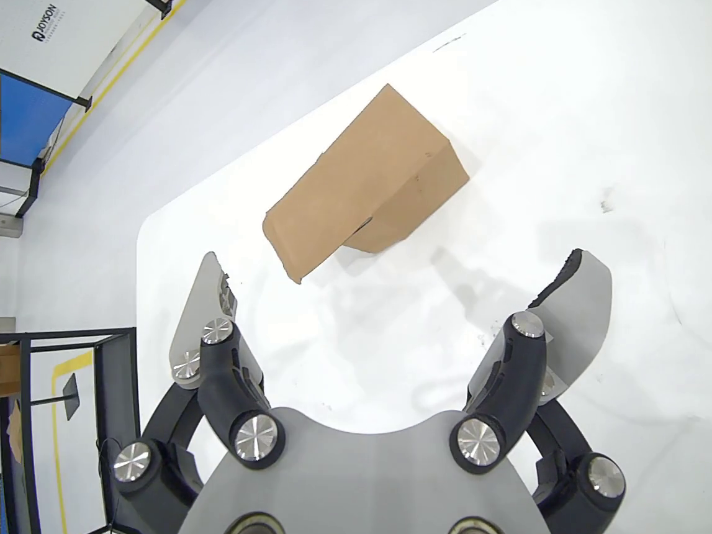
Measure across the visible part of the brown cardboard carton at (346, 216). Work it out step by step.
Actual size ≈ 16.8 cm
Endpoints: (289, 277), (432, 126)
Size in the image = √((432 − 289)² + (277 − 126)²) = 208 px
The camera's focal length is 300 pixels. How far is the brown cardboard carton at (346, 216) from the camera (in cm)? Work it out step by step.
Distance from the camera = focal length × actual size / size in the image = 300 × 16.8 / 208 = 24.2 cm
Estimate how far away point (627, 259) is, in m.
0.210
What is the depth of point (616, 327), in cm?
20.7
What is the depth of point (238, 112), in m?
1.534
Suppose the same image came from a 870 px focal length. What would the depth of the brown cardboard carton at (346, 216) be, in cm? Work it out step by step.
Distance from the camera = focal length × actual size / size in the image = 870 × 16.8 / 208 = 70.3 cm
